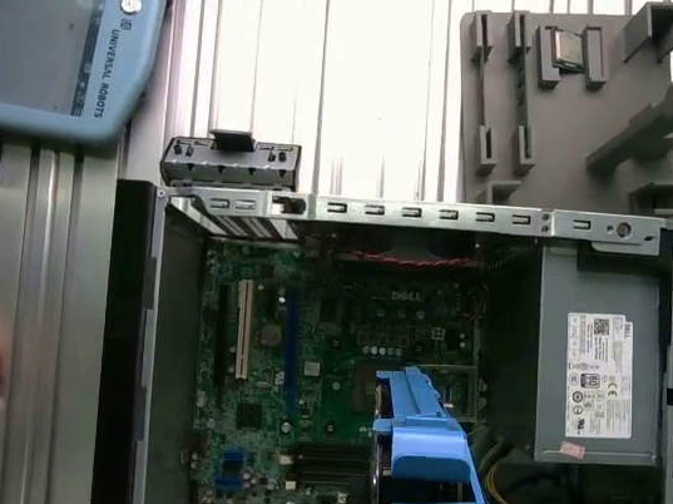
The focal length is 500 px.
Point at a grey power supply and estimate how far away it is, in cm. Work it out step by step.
Location: (599, 364)
Endpoints: (569, 460), (577, 255)
Size in pixels = sqrt((577 - 569)^2 + (460 - 255)^2) = 205 px
True size: about 12.9 cm
Distance = focal length * true size / size in pixels = 500 * 12.9 / 205 = 31.5 cm
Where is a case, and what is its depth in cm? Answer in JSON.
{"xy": [399, 213], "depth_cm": 29.3}
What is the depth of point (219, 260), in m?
0.440
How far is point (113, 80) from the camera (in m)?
0.425
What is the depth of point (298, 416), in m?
0.438
